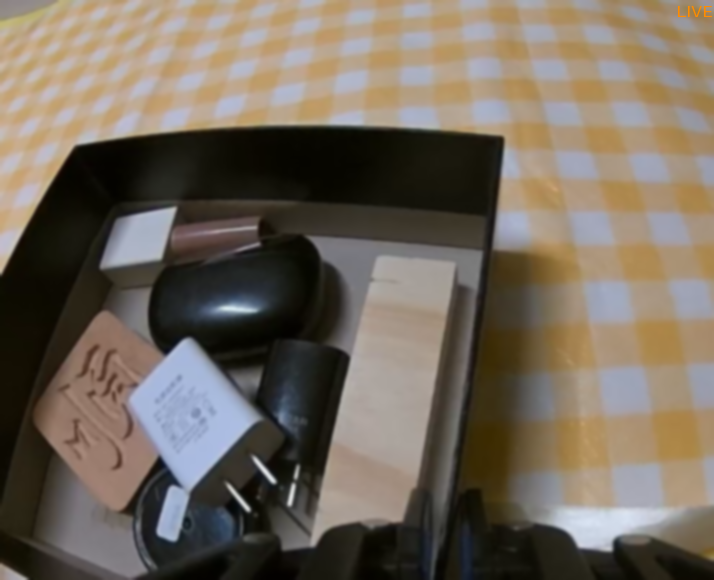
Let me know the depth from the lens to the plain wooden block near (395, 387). 18.3 centimetres.
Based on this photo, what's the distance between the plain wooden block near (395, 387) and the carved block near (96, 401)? Roughly 12.6 centimetres.
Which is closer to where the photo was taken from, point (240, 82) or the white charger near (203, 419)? The closer one is the white charger near (203, 419).
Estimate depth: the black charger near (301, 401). Maybe 18.4 centimetres.
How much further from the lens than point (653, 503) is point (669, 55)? Around 11.3 centimetres, I think.
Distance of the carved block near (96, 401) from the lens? The carved block near (96, 401) sits about 20.3 centimetres away.
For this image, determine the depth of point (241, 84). Around 32.3 centimetres.
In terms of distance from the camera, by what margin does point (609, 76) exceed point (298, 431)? About 8.7 centimetres further away.
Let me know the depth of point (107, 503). Roughly 18.1 centimetres from the viewpoint.
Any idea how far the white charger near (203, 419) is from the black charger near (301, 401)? Approximately 3.7 centimetres.
